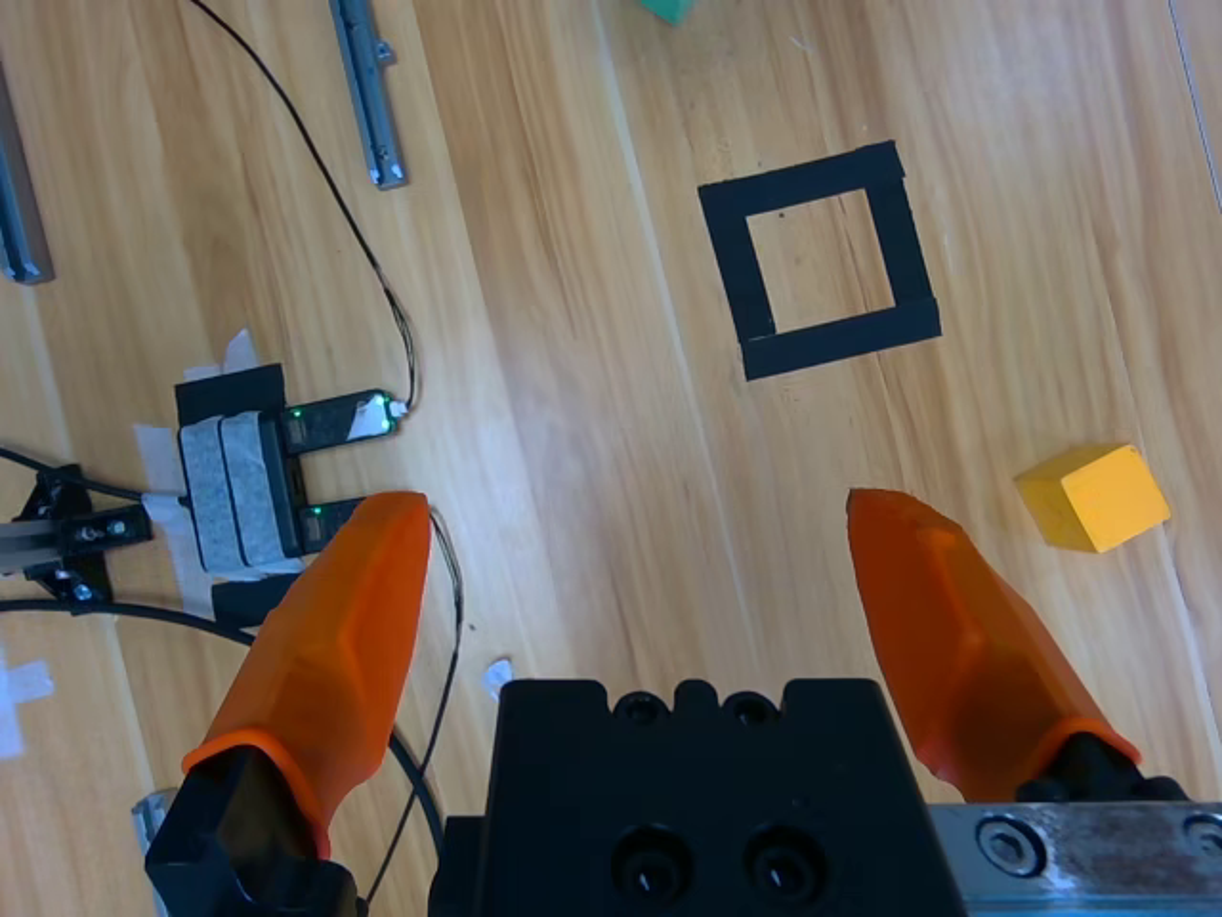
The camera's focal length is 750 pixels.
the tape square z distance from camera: 14.9 in.
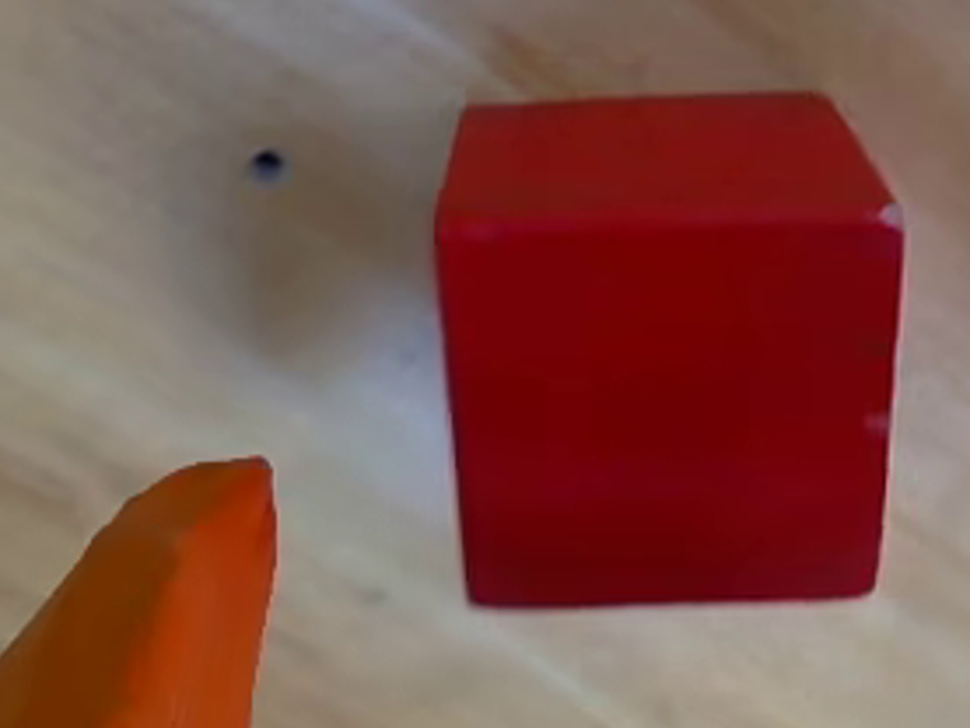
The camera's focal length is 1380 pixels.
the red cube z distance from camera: 4.8 in.
